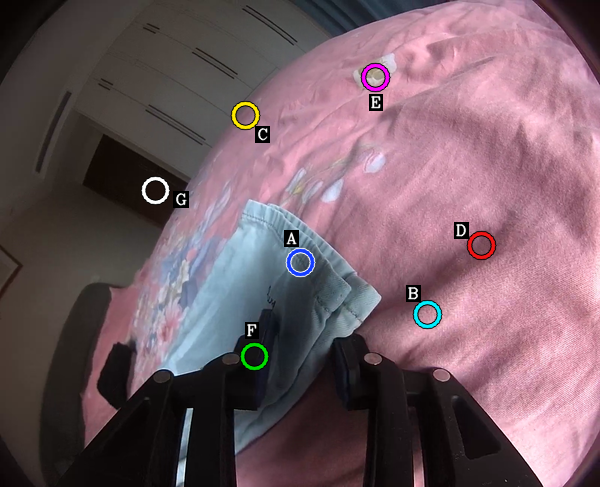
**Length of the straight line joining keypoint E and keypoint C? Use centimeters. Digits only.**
64.8

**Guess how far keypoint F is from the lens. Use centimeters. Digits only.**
7.8

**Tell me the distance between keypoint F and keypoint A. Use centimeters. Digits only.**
6.6

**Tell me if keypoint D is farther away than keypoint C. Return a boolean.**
False

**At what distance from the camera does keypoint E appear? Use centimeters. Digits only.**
17.8

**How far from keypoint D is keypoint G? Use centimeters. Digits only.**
377.5

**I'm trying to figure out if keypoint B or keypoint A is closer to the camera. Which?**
keypoint B

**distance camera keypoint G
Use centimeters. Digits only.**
291.4

